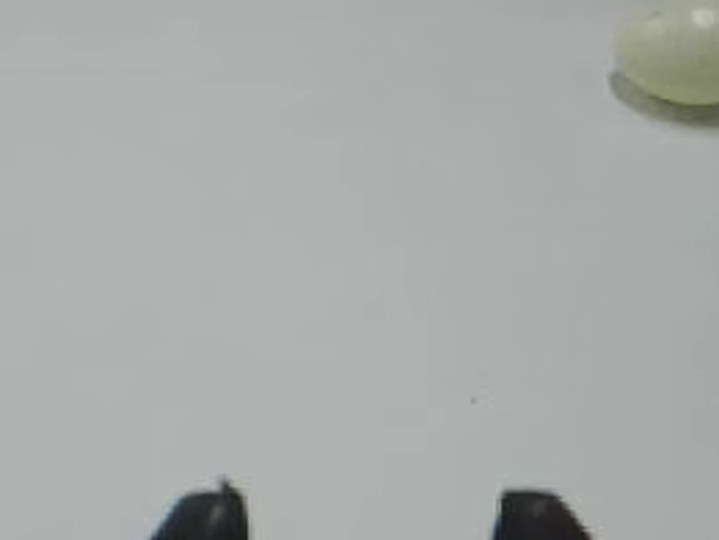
the spot at [668, 249] depth estimate = 45.5 centimetres.
camera-to-spot at [326, 466] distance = 38.9 centimetres.
camera distance the spot at [73, 174] minus the spot at [436, 425] = 6.5 centimetres.
depth at the spot at [166, 403] = 40.3 centimetres.
depth reading for the spot at [684, 519] = 38.5 centimetres.
estimated depth of the spot at [15, 147] = 47.4 centimetres.
